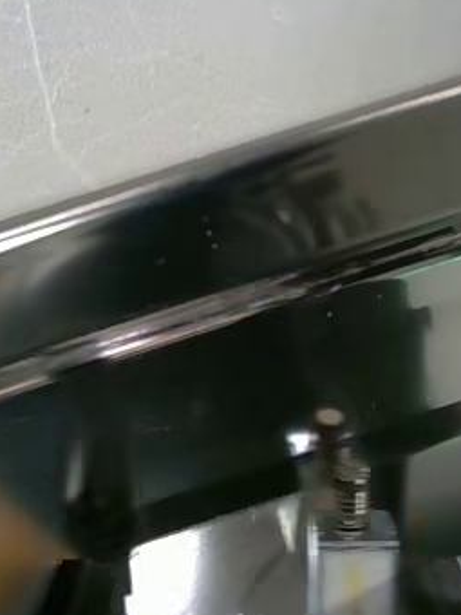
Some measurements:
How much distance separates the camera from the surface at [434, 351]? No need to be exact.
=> Approx. 10 centimeters
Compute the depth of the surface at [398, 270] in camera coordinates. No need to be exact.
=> Approx. 10 centimeters
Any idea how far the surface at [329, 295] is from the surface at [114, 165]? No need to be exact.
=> Approx. 3 centimeters
